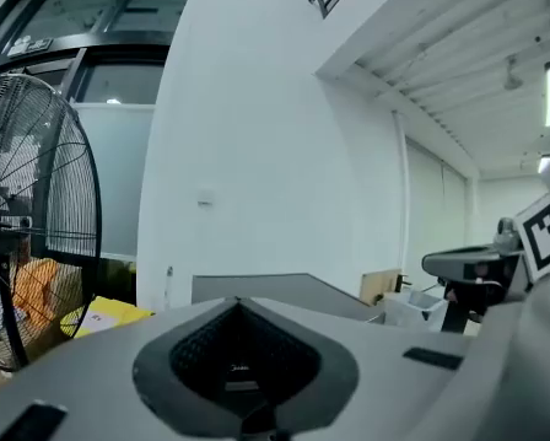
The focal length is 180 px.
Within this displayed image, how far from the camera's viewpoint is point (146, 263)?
0.875m

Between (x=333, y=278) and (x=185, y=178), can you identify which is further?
(x=333, y=278)

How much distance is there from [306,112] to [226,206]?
0.940 m

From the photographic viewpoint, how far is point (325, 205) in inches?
54.36

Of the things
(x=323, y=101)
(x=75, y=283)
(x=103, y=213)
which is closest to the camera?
(x=75, y=283)

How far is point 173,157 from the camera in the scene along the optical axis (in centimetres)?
92.2

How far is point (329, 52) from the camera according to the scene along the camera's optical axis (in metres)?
1.137

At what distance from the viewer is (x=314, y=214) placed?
1.339 meters

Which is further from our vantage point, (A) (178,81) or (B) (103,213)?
(B) (103,213)

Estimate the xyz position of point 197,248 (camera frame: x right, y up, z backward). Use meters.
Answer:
(-0.443, -0.170, -1.004)

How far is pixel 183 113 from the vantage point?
928 millimetres

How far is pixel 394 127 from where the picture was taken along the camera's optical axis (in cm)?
182.2

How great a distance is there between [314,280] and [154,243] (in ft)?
2.857

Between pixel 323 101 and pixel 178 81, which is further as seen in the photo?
pixel 323 101

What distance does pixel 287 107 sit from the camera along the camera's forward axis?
122.7cm

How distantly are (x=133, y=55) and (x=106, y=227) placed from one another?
1.566 m

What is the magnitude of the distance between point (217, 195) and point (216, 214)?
11.0cm

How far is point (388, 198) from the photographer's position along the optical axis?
173.1 cm

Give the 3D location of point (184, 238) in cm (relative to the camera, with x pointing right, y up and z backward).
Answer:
(-50.7, -11.2, -97.2)

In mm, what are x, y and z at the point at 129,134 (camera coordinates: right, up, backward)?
(-1084, 658, -1047)

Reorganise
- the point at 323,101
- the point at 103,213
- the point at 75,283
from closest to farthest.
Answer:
1. the point at 75,283
2. the point at 103,213
3. the point at 323,101

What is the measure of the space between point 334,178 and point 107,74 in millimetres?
2217

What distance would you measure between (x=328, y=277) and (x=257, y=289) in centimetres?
86.2
